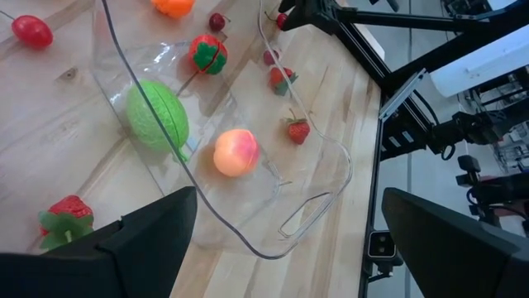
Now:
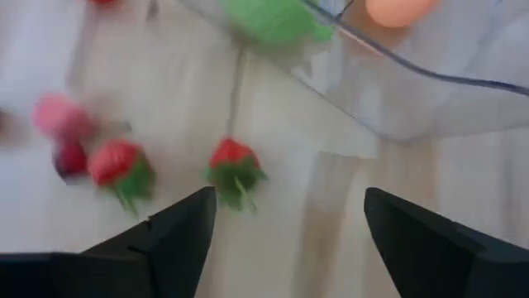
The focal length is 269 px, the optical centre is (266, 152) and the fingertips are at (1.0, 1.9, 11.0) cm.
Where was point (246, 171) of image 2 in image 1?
[79, 227]
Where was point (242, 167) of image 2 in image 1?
[77, 223]
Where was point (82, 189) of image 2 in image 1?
out of view
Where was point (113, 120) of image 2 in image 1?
out of view
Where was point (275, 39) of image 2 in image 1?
[150, 145]
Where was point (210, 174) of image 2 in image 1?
[45, 218]
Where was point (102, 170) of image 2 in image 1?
out of view
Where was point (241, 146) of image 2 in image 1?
[85, 207]
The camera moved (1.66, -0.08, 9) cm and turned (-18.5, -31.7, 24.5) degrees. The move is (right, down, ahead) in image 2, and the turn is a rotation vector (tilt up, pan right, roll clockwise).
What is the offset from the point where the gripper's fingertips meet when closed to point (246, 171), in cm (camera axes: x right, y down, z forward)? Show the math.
Same point in image 1: (79, 227)
Lens distortion: small, but there's too little parallax to triangulate reliably
Depth by eye ≈ 15.9 cm
Right of the camera = (x - centre x) · depth / focal length = (246 - 266) · 15.9 / 269 = -1.2 cm
Down from the camera = (y - centre y) · depth / focal length = (171 - 152) · 15.9 / 269 = 1.1 cm
From the fingertips = (right, down, depth) - fingertips = (-1.2, 1.1, 15.9) - (1.0, 1.9, 11.0) = (-2.2, -0.8, 4.9) cm
Between the fingers? no
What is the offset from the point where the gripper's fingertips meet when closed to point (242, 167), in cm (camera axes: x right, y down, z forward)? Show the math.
Same point in image 1: (77, 223)
Lens distortion: small, but there's too little parallax to triangulate reliably
Depth by eye ≈ 15.7 cm
Right of the camera = (x - centre x) · depth / focal length = (242 - 266) · 15.7 / 269 = -1.4 cm
Down from the camera = (y - centre y) · depth / focal length = (167 - 152) · 15.7 / 269 = 0.9 cm
From the fingertips = (right, down, depth) - fingertips = (-1.4, 0.9, 15.7) - (1.0, 1.9, 11.0) = (-2.4, -1.0, 4.7) cm
Between the fingers? no
